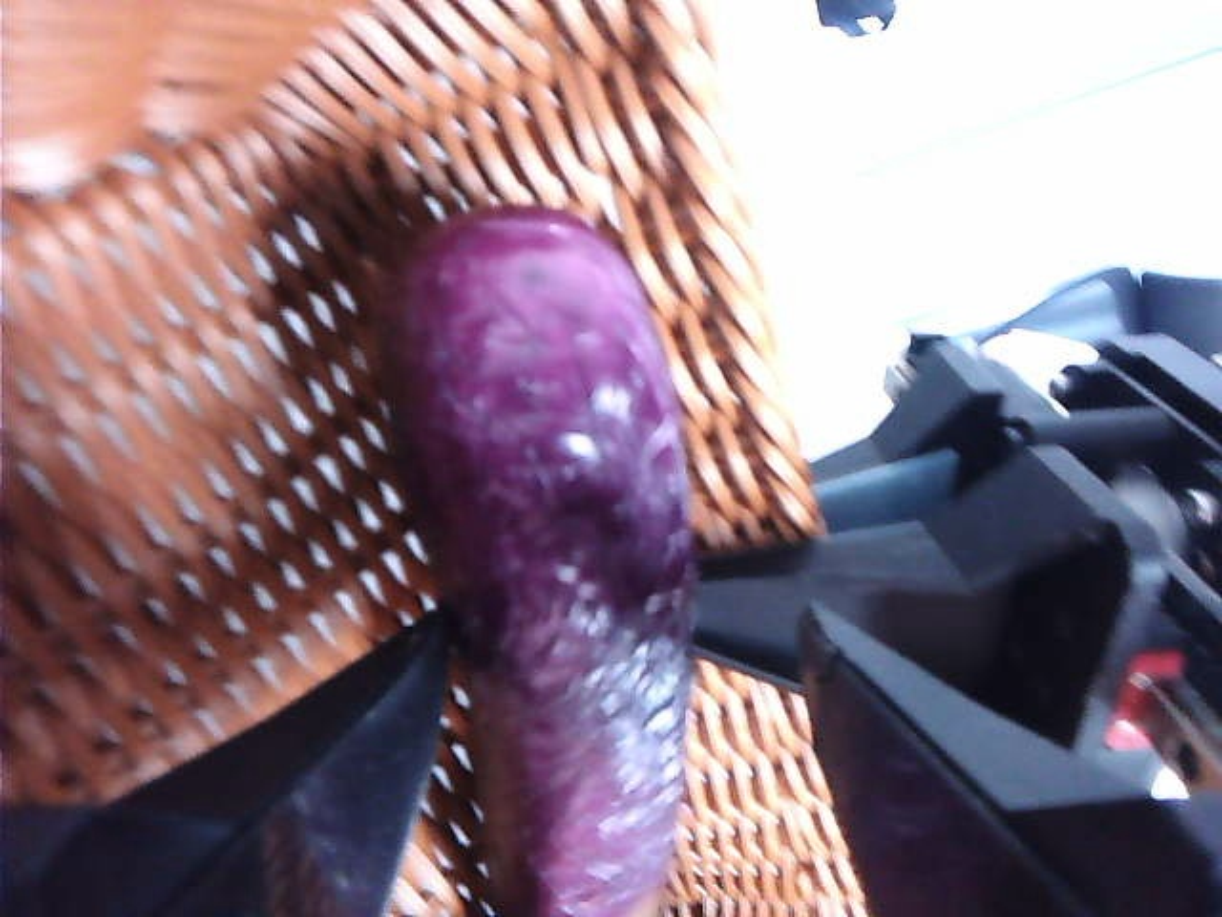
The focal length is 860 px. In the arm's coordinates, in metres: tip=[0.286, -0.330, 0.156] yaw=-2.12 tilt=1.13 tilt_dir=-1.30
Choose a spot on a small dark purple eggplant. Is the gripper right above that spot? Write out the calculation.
Small dark purple eggplant: at (564, 631)
Spot straight below the gripper: (624, 635)
Error right in the picture ≈ -0.029 m
Error up in the picture ≈ -0.005 m
Picture right, in the arm's axes = (cos(yaw), sin(yaw)) = (cos(-2.12), sin(-2.12)) = (-0.522, -0.853)
Picture up, in the arm's axes = (-sin(yaw), cos(yaw)) = (0.853, -0.522)
Move = error right · picture right + error up · picture up = -0.029 · (-0.522, -0.853) + (-0.005) · (0.853, -0.522) = (0.011, 0.027) m
Target = tip + move = (0.286, -0.330) + (0.011, 0.027) = (0.297, -0.303) m
Distance to move = √(0.011² + 0.027²) = 0.029 m
Lined up (within 0.02 m)? 0.029 ≥ 0.02, so no
